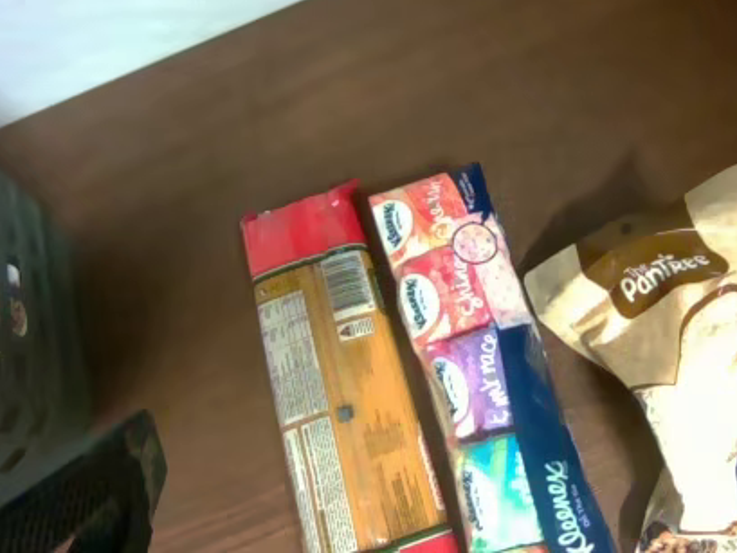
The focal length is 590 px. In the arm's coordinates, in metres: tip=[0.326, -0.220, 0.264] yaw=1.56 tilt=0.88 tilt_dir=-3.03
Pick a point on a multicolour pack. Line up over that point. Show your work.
Multicolour pack: at (523, 490)
Where the gripper would land: (519, 481)
Offset right in the image: about 0.002 m
Offset up in the image: about -0.004 m
Image right, in the arm's axes = (cos(yaw), sin(yaw)) = (cos(1.56), sin(1.56)) = (0.011, 1.000)
Image up, in the arm's axes = (-sin(yaw), cos(yaw)) = (-1.000, 0.011)
Move = offset right * image right + offset up * image up = 0.002 * (0.011, 1.000) + (-0.004) * (-1.000, 0.011) = (0.004, 0.002) m
Target = tip + move = (0.326, -0.220) + (0.004, 0.002) = (0.330, -0.218) m
Distance to move = sqrt(0.004^2 + 0.002^2) = 0.004 m
Lined up to begin with (within 0.02 m)? 0.004 < 0.02, so yes
